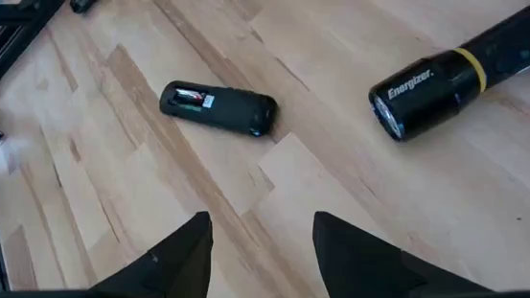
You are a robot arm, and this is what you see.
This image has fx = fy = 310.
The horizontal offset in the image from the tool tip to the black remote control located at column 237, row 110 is 1 cm left.
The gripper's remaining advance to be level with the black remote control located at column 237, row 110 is 20 cm.
